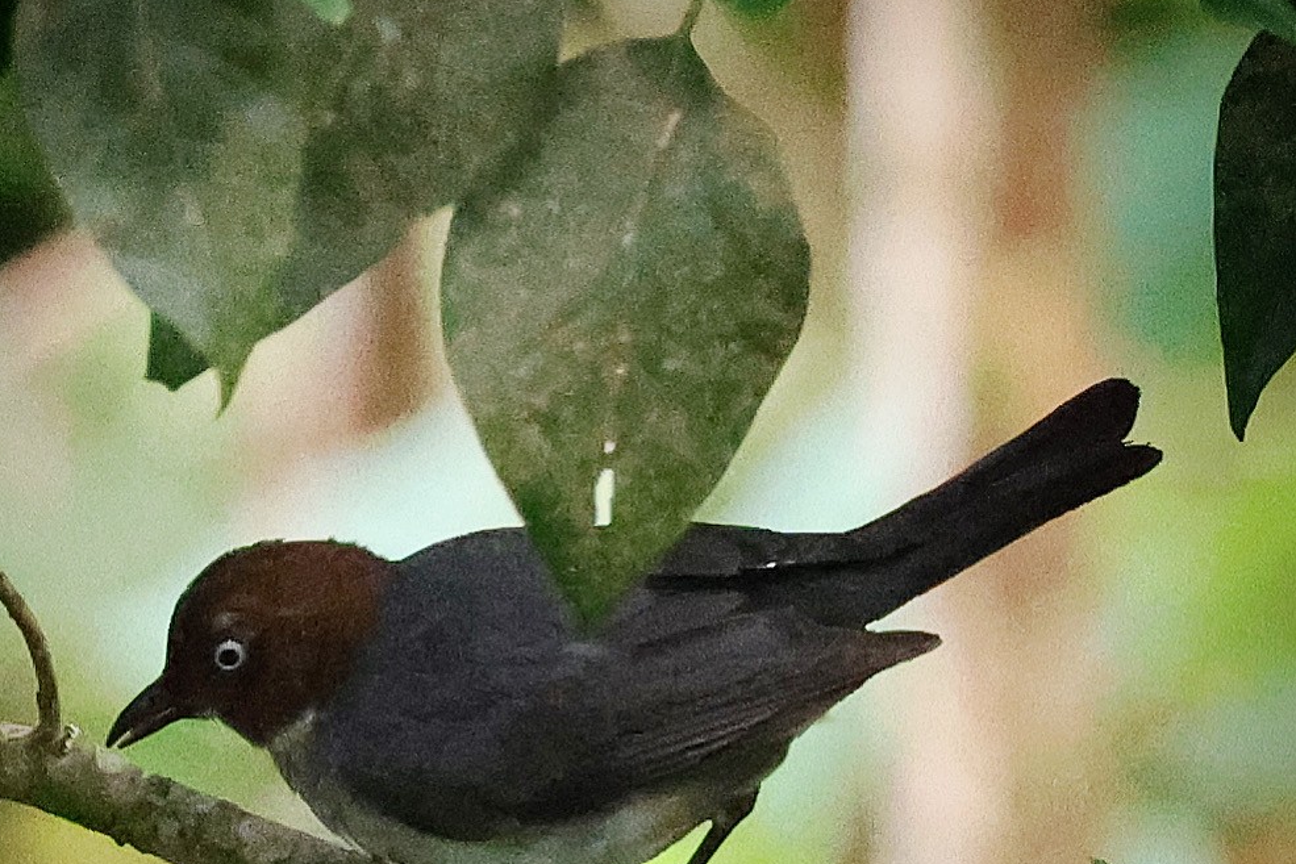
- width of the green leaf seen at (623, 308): 0.054 m
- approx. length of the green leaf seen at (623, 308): 0.087 m
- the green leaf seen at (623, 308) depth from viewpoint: 0.357 m
